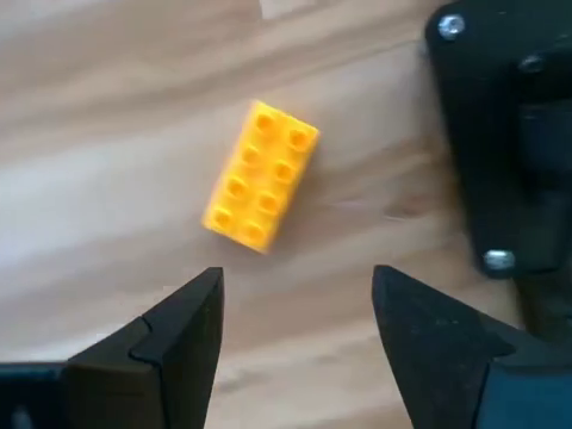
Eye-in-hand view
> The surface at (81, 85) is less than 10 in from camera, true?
Yes
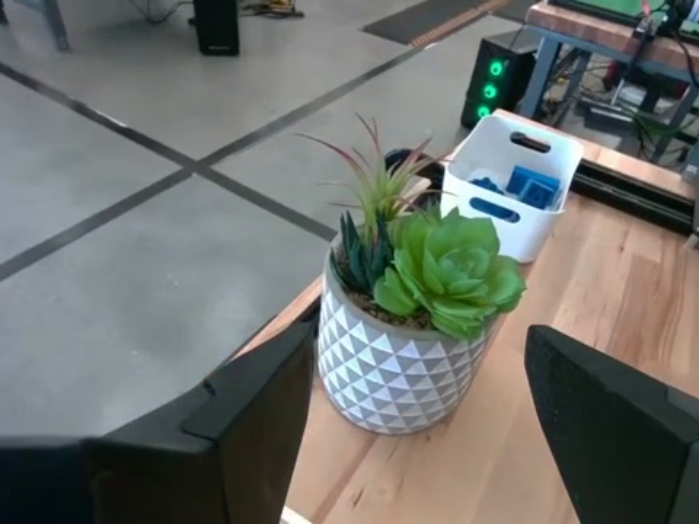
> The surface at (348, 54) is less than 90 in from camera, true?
No
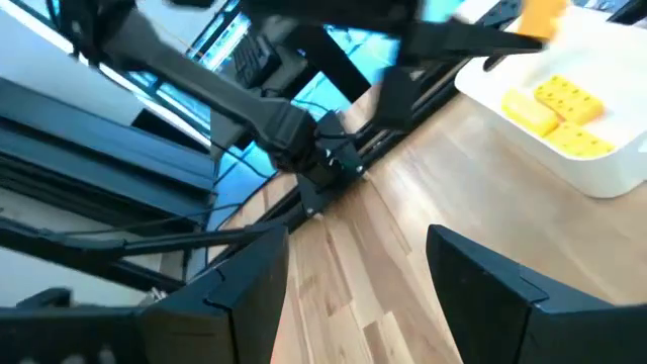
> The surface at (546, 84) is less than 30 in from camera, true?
Yes
